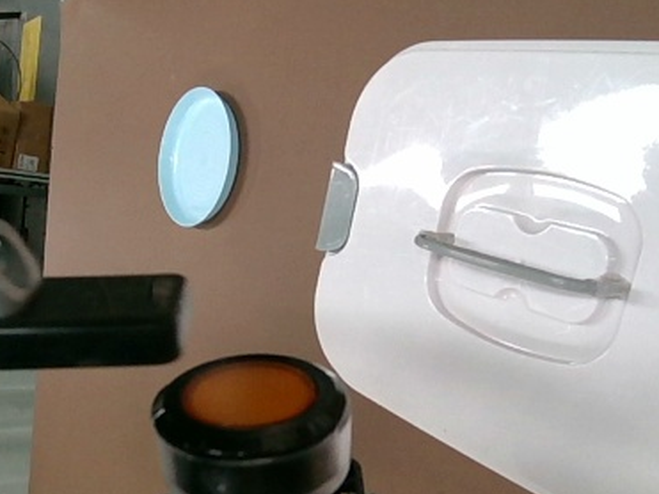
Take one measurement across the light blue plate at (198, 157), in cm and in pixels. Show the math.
Physical span ≈ 18.8 cm
Edges: (198, 87), (198, 224)
Span in pixels = 224 - 87 = 137 px
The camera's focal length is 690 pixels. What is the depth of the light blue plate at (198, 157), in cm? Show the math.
Depth = focal length * physical span / span in pixels = 690 * 18.8 / 137 = 94.7 cm
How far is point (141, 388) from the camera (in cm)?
106.5
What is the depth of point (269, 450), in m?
0.113
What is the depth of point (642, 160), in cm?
33.1
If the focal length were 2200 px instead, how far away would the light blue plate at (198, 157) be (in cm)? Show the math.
Depth = focal length * physical span / span in pixels = 2200 * 18.8 / 137 = 301.9 cm
